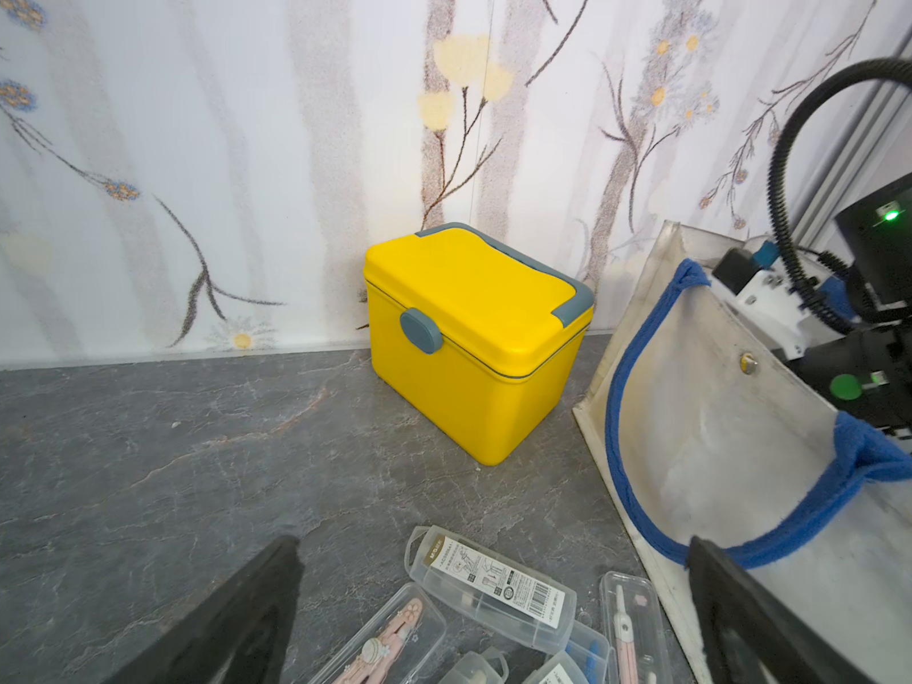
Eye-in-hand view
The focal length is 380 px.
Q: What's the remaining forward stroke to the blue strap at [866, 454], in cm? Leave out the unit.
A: 6.5
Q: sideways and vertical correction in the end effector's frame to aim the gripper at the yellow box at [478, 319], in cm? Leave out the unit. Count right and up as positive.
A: (-1.2, -4.3)
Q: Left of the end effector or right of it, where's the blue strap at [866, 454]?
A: right
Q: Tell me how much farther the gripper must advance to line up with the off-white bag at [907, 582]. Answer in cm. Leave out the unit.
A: 4.4
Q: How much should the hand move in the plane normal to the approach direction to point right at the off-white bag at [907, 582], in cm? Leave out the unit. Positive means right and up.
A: (+18.7, -8.2)
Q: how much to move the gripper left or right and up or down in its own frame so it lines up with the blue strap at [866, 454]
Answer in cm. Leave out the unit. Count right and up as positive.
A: (+16.3, -3.0)
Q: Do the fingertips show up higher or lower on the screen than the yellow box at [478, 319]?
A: lower
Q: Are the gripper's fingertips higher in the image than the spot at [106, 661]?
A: yes
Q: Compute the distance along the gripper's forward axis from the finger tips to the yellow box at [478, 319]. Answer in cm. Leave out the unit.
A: 22.9
